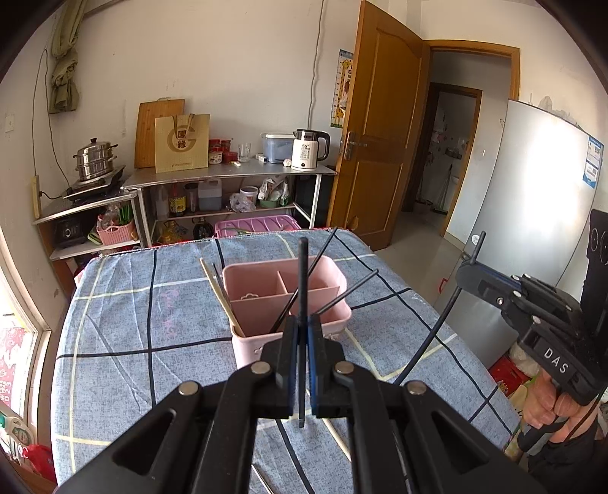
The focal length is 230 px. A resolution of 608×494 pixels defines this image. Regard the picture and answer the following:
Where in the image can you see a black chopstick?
[302,281]

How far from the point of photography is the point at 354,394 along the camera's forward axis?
0.216 ft

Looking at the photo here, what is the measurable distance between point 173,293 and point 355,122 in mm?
1327

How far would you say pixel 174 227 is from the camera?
1.392 metres

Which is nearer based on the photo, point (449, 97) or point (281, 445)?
point (281, 445)

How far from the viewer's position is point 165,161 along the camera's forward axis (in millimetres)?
1041

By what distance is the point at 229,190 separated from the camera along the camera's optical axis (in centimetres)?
154.2

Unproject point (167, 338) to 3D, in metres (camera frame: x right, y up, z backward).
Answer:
(-0.219, -0.127, -0.325)

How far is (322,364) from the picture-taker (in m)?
0.081

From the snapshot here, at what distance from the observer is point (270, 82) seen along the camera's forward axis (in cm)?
122.9

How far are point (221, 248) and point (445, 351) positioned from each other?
1.776 feet

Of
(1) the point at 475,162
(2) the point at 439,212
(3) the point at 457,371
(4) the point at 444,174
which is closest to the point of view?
(3) the point at 457,371

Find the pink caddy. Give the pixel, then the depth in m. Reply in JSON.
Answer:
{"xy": [258, 311], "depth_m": 0.279}

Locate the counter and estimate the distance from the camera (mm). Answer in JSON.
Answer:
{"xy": [114, 342], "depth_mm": 287}

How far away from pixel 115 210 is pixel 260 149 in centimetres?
102.9

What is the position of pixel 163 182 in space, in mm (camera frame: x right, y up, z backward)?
(-662, 381, -946)

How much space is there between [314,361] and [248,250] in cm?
49.0

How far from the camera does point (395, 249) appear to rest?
215.5cm

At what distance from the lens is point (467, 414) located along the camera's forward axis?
248mm

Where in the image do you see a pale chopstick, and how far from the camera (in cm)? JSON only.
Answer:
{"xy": [219, 296], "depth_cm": 23.0}

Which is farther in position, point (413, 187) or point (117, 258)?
point (413, 187)
